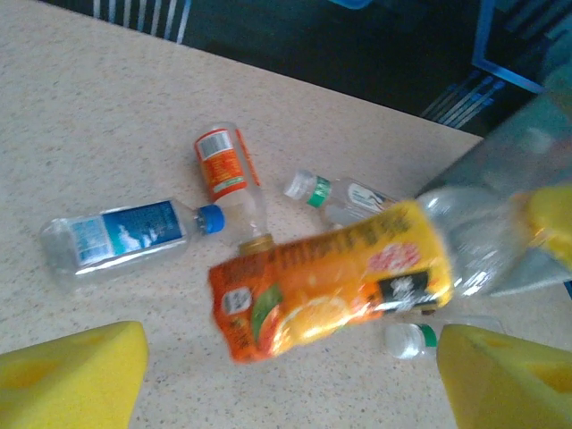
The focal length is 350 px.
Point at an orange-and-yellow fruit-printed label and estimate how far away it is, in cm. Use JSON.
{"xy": [281, 298], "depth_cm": 17.1}
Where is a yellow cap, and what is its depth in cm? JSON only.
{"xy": [549, 207], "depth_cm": 18.3}
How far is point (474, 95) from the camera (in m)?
0.698
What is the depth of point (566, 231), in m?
0.172
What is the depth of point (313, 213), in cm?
48.3
